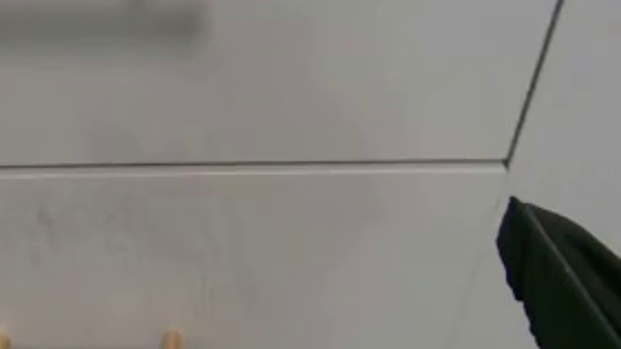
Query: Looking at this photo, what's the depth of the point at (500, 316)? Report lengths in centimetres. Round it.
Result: 46 centimetres, roughly.
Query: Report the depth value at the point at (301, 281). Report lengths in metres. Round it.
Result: About 0.41 metres.
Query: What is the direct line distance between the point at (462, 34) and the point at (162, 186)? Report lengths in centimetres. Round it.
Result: Close to 15 centimetres.
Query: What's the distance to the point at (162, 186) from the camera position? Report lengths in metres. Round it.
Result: The point at (162, 186) sits about 0.35 metres away.
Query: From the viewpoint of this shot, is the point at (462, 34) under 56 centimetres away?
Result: yes
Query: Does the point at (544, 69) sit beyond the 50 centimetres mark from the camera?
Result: no
